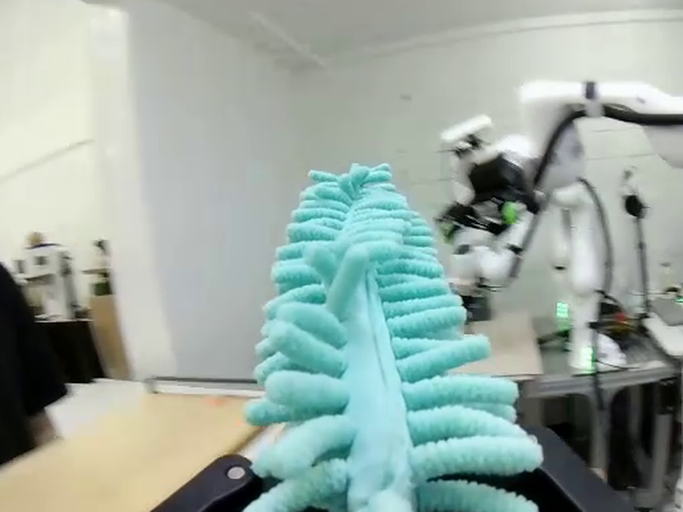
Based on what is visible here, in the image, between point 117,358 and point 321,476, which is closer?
point 321,476

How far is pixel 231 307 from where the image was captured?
2.386 metres

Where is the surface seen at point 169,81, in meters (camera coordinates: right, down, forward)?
(-0.811, -0.823, 2.062)

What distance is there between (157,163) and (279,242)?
3.876 ft

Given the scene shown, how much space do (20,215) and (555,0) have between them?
16.259 feet

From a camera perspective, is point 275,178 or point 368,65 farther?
point 368,65

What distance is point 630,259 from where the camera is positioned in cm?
289.4

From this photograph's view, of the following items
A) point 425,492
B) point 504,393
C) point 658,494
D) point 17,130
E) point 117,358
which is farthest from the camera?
point 17,130

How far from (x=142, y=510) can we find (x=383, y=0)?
2.844 m

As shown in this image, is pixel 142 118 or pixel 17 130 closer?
pixel 142 118

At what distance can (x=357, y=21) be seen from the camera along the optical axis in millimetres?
2793

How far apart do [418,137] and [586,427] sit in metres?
2.302

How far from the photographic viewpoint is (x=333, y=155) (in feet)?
11.533

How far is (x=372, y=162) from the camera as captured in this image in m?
3.448

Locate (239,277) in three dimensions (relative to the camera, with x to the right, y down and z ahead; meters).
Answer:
(-0.539, 0.116, 2.498)

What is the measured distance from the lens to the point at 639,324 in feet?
6.244

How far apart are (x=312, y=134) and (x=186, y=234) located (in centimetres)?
171.2

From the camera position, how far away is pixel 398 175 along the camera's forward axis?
341.0 cm

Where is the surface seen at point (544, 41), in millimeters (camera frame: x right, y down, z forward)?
(1454, -1524, 2979)

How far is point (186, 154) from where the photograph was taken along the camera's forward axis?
7.084ft

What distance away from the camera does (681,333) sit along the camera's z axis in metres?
1.614

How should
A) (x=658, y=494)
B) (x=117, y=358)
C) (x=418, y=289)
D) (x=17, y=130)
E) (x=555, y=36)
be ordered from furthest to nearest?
1. (x=17, y=130)
2. (x=555, y=36)
3. (x=117, y=358)
4. (x=658, y=494)
5. (x=418, y=289)

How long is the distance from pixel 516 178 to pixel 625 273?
245.6 cm
